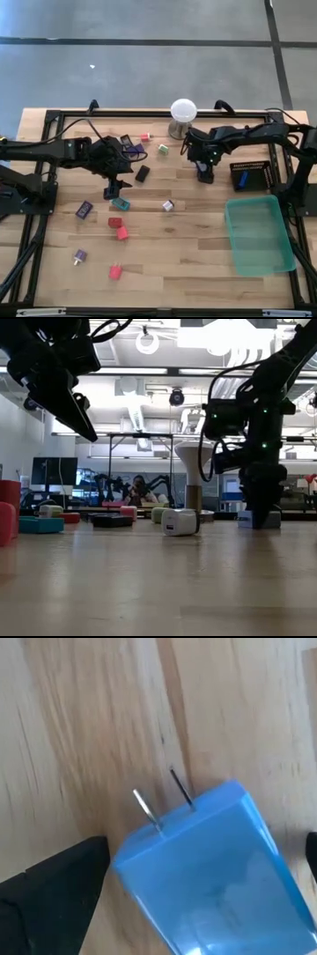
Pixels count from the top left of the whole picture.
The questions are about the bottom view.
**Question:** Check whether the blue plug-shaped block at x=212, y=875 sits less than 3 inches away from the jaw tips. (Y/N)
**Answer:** Y.

